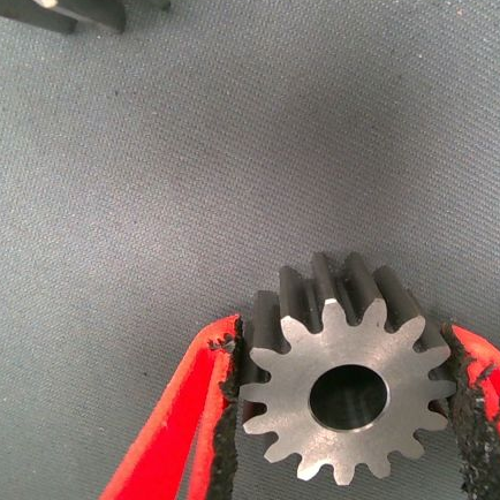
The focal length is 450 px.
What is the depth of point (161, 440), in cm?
6.5
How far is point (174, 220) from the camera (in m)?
0.10
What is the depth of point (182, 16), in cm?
8.6
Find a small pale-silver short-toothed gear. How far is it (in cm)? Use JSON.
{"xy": [345, 350], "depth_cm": 7.9}
